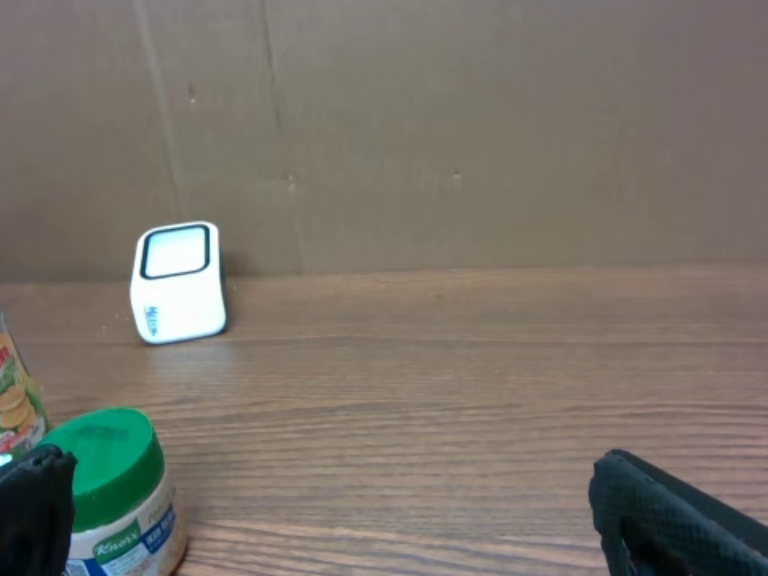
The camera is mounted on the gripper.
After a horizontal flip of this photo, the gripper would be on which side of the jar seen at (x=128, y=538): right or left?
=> left
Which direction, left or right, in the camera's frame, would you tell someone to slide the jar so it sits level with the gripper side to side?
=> right
